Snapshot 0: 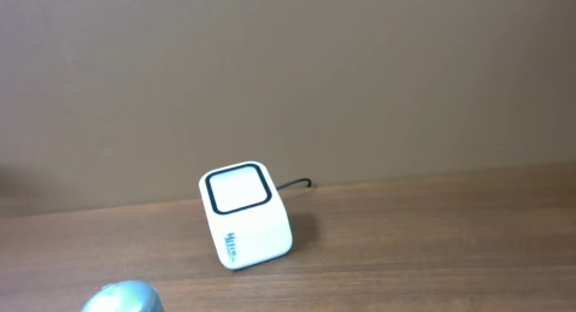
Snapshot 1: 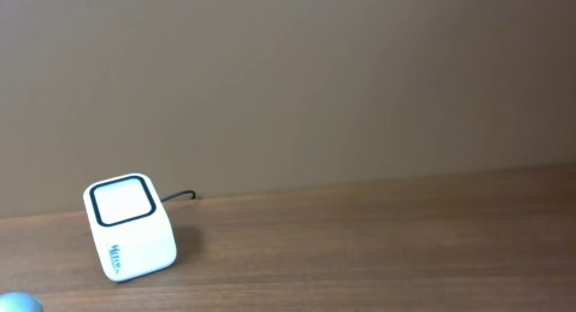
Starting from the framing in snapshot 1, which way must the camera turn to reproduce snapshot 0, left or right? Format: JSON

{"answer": "left"}

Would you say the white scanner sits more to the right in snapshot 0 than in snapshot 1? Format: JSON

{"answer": "yes"}

